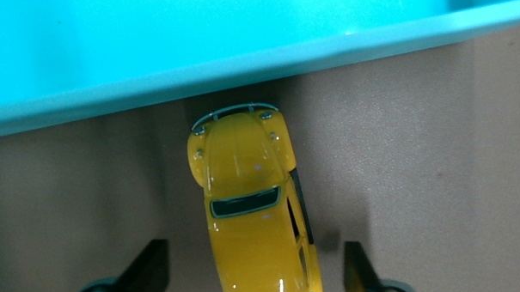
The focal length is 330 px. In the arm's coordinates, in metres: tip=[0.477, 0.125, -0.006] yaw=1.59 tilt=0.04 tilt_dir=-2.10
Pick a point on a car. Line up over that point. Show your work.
Car: pixel (253, 215)
Spot straight below the gripper: (256, 251)
Error right in the picture ≈ 0.003 m
Error up in the picture ≈ 0.028 m
Picture right, in the arm's axes = (cos(yaw), sin(yaw)) = (cos(1.59), sin(1.59)) = (-0.019, 1.000)
Picture up, in the arm's axes = (-sin(yaw), cos(yaw)) = (-1.000, -0.019)
Move = error right × picture right + error up × picture up = 0.003 × (-0.019, 1.000) + 0.028 × (-1.000, -0.019) = (-0.028, 0.002) m
New position = tip + move = (0.477, 0.125) + (-0.028, 0.002) = (0.449, 0.127) m
Length of the move = √((-0.028)² + 0.002²) = 0.028 m
Lined up already (within 0.02 m)? 0.028 ≥ 0.02, so no
